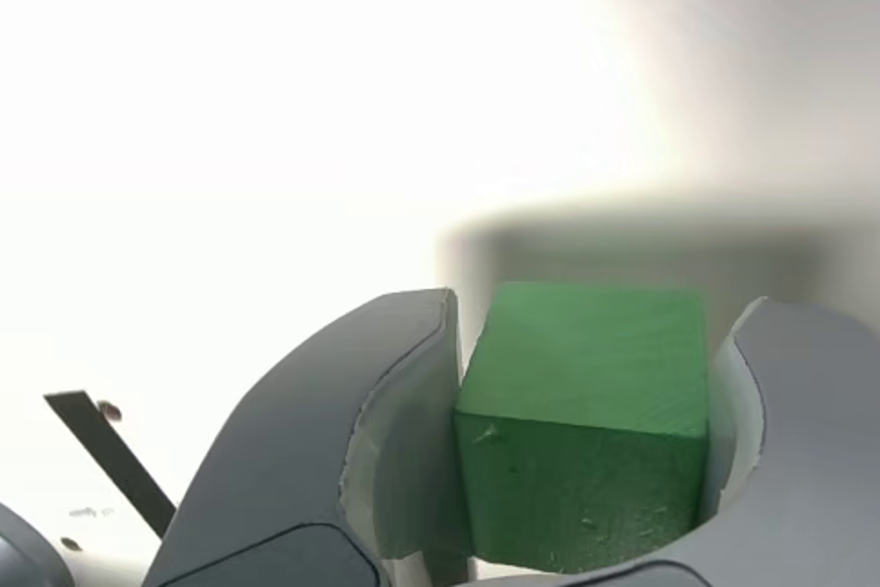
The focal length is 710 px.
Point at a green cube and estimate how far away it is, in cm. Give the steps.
Position in the image: (586, 424)
Edge pixels: (457, 428), (708, 428)
Span in pixels = 708 - 457 = 251 px
Physical span ~ 3.7 cm
Depth = focal length * physical span / span in pixels = 710 * 3.7 / 251 = 10.5 cm
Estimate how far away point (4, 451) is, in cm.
26.9
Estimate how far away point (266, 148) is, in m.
0.163
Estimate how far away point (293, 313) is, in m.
0.192
